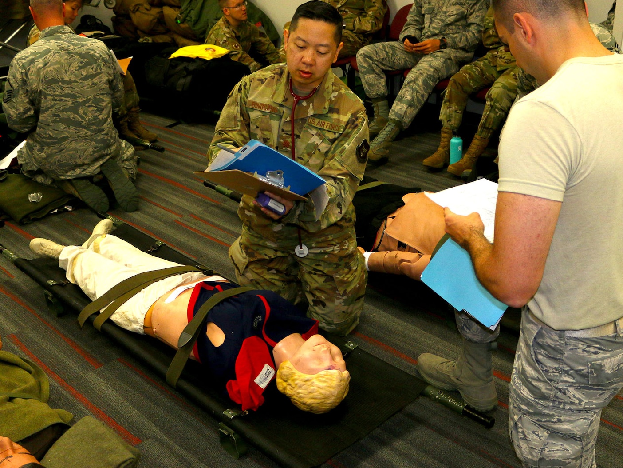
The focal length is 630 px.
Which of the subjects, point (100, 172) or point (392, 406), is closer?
point (392, 406)

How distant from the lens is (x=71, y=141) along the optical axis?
155 inches

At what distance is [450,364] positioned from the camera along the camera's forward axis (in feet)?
8.12

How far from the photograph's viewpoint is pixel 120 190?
4151mm

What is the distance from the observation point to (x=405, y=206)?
2968 millimetres

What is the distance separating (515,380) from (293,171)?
3.12ft

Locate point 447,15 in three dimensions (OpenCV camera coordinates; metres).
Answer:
(1.05, -1.68, 4.80)

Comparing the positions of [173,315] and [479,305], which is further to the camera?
[173,315]

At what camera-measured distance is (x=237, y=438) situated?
2.18 m

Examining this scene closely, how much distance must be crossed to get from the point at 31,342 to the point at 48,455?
1.11m

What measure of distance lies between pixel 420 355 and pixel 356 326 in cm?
43

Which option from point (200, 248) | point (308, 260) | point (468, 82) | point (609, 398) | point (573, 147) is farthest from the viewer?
point (468, 82)

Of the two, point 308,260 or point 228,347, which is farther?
point 308,260

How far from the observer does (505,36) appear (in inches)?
57.8

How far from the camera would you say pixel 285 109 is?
2.55m

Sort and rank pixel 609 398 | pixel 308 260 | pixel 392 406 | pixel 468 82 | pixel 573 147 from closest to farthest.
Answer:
1. pixel 573 147
2. pixel 609 398
3. pixel 392 406
4. pixel 308 260
5. pixel 468 82

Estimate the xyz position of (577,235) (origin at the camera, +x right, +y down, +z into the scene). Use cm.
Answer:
(62, 0, 142)

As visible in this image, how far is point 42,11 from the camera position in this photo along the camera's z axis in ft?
12.7

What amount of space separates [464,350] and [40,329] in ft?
6.41

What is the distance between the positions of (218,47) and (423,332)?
383cm

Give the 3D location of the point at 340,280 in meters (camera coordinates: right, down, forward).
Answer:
(0.13, 0.20, 2.73)

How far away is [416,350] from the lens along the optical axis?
9.11ft

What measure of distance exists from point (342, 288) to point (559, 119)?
1574 mm
